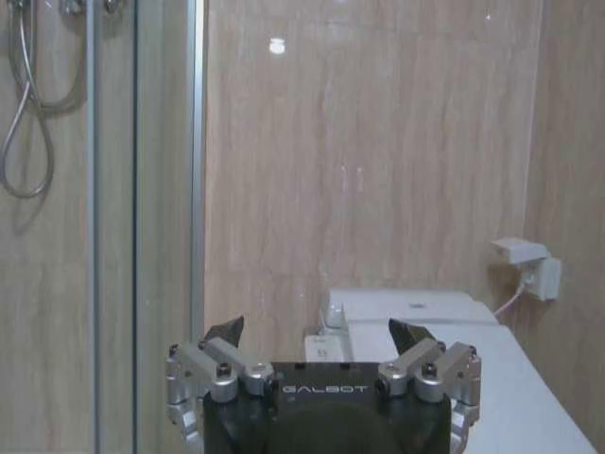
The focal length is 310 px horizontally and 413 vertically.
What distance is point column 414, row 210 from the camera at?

Roughly 38.7 inches.

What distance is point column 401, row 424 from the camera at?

Roughly 4.7 inches.

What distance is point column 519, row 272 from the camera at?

Roughly 40.4 inches.

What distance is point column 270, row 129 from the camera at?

Roughly 37.1 inches.

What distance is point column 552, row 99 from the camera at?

Roughly 36.5 inches.

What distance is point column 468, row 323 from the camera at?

Roughly 27.3 inches.

